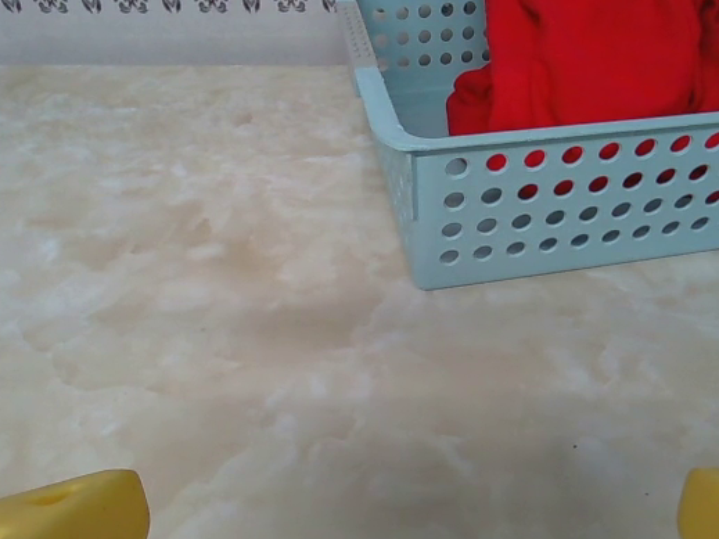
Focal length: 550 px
Query: left or right of the gripper, the t-shirt at pixel (619, 29)?
Options: right | left
Result: right
Query: Find the gripper-frame vertical offset from the pointing axis to the t-shirt at pixel (619, 29).
Options: down by 7 centimeters | up by 7 centimeters
Result: up by 7 centimeters
